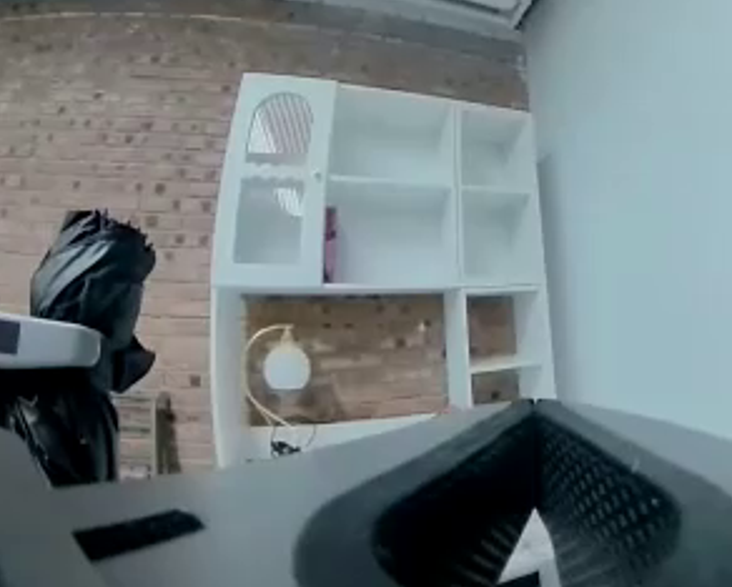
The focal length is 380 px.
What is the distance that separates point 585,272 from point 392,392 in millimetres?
844

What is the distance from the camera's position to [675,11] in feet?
2.058

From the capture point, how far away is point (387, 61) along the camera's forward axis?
1.584 metres

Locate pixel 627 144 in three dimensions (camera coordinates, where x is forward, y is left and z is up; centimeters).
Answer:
(91.3, -78.2, 45.7)

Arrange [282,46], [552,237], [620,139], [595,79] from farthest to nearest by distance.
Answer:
[282,46]
[552,237]
[595,79]
[620,139]

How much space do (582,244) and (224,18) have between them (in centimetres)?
185.8

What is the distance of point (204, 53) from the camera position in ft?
5.068

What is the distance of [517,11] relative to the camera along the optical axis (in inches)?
54.14

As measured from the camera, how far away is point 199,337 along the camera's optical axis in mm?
1447

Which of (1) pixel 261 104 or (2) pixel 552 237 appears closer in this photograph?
(1) pixel 261 104

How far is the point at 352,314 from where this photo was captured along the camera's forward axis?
4.858 feet

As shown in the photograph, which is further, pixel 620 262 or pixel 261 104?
pixel 261 104

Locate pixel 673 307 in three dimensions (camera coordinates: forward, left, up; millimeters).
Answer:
(786, -788, -72)

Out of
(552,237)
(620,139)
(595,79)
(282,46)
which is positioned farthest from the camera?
(282,46)

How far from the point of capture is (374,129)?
1.454 metres

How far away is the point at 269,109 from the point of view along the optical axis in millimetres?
1202

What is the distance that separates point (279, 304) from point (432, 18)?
150.4 centimetres

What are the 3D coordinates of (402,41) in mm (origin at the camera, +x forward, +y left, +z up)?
(1602, -89, 1178)

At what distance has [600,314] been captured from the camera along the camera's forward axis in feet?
3.682

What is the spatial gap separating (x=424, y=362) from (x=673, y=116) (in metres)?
1.214

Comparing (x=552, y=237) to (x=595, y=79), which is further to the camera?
(x=552, y=237)

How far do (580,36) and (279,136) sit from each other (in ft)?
3.984

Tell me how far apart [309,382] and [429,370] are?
0.438 meters
